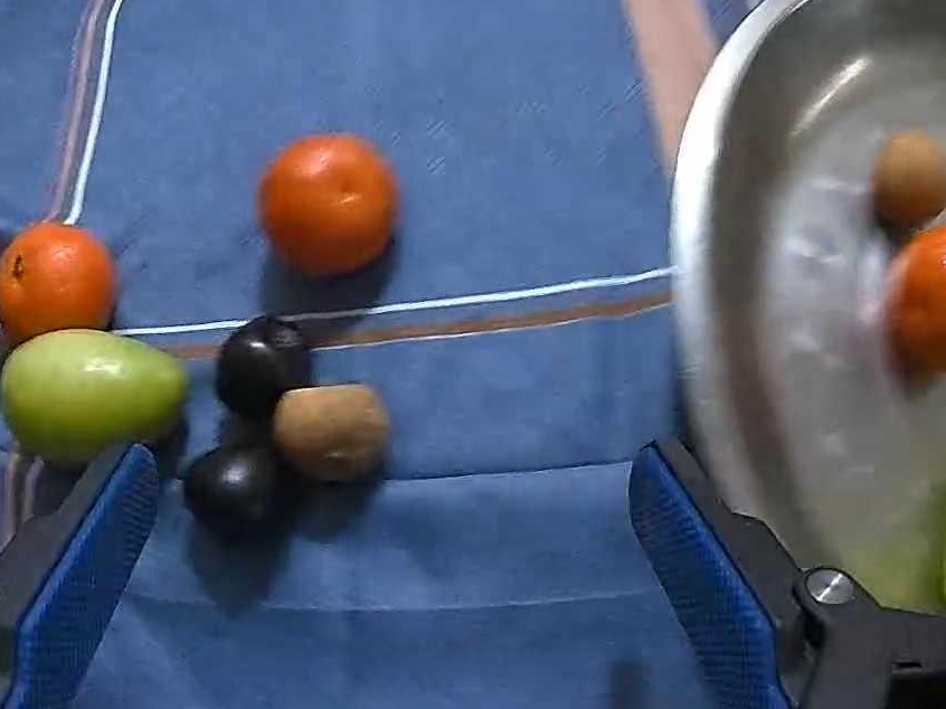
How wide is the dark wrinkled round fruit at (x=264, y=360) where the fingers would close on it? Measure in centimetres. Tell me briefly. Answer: The dark wrinkled round fruit at (x=264, y=360) measures 2.7 centimetres across.
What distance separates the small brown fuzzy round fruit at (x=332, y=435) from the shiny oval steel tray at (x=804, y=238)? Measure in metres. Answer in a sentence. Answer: In the real scene, the small brown fuzzy round fruit at (x=332, y=435) and the shiny oval steel tray at (x=804, y=238) are separated by 0.135 metres, point to point.
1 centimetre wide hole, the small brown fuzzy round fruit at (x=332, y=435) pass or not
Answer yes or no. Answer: no
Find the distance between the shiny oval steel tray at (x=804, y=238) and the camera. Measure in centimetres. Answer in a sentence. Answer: The estimated depth of the shiny oval steel tray at (x=804, y=238) from the camera is 16.3 centimetres.
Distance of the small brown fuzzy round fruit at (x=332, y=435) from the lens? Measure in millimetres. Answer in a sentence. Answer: Measured from the camera, the small brown fuzzy round fruit at (x=332, y=435) is 152 millimetres away.
